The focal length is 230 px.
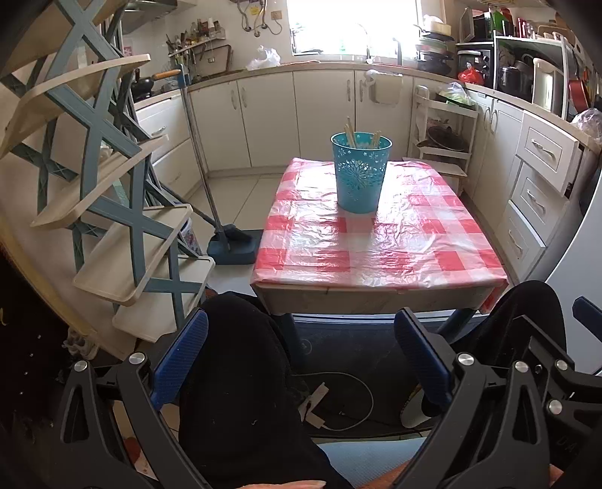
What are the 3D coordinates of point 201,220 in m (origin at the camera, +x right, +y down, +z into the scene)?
(-0.600, -0.145, 1.317)

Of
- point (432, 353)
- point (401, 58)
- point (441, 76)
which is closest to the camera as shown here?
point (432, 353)

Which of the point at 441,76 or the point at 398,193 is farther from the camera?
the point at 441,76

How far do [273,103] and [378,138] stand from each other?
1.111 meters

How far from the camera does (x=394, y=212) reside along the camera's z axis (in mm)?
508

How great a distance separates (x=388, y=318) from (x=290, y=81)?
1.396m

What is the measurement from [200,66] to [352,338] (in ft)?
7.202

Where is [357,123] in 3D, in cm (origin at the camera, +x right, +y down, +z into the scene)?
(37.3, -77.7, 131.6)

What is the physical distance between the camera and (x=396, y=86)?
1001 mm

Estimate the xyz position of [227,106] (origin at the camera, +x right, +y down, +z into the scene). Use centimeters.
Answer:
(-49.3, -94.1, 131.8)

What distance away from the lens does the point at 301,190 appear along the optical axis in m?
0.600

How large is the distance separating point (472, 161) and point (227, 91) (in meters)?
1.650

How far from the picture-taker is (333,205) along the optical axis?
54.3 cm

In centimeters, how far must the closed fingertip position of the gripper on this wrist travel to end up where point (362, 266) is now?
28.2

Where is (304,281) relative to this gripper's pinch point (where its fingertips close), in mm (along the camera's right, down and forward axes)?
(8, 25, 240)

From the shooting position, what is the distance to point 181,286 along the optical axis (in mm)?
417

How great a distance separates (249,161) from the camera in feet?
5.285

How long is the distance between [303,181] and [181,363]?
23.98 inches

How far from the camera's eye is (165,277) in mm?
397

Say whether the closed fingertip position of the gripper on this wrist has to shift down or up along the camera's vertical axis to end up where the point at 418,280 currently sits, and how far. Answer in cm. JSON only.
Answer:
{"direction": "down", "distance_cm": 2.7}

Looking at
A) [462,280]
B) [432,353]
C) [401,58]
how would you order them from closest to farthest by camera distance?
1. [432,353]
2. [462,280]
3. [401,58]

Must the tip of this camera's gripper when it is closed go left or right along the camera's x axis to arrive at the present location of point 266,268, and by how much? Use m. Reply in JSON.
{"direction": "left", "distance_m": 0.057}

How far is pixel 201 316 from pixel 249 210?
51.13 inches

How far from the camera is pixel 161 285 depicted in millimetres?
358

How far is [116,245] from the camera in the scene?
0.385 m

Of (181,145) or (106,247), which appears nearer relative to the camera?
(106,247)

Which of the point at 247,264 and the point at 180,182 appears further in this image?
the point at 180,182
